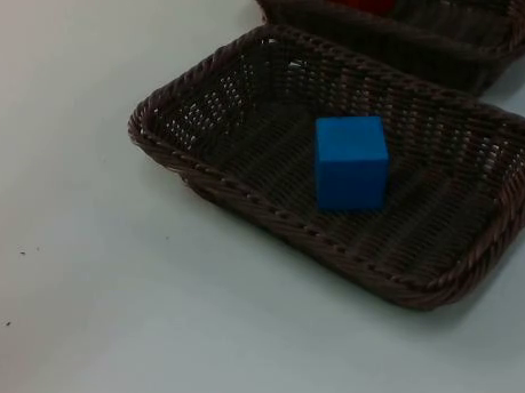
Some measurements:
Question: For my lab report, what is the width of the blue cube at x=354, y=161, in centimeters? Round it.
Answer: Somewhere near 5 cm.

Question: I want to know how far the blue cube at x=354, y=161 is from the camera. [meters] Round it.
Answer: It's about 0.49 m away.

